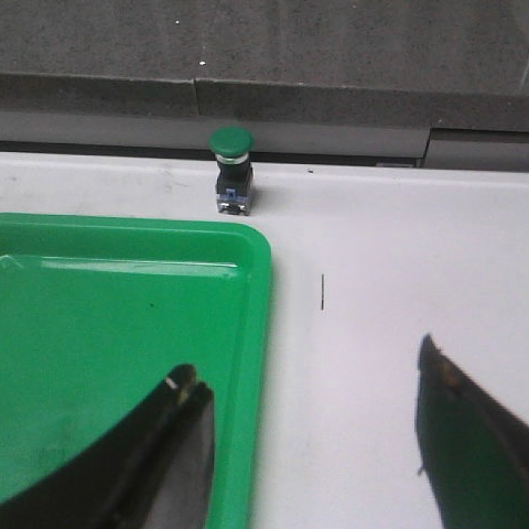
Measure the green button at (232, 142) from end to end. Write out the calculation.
True span ≈ 3.7 cm
Opposite edges: (209, 142), (252, 142)
Span in pixels = 252 - 209 = 43 px
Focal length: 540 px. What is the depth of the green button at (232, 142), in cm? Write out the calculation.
Depth = focal length × true span / span in pixels = 540 × 3.7 / 43 = 46.5 cm
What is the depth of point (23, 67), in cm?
49.5
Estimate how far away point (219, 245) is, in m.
0.458
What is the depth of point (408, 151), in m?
0.563
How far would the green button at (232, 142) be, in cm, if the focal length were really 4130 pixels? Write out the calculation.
Depth = focal length × true span / span in pixels = 4130 × 3.7 / 43 = 355.4 cm
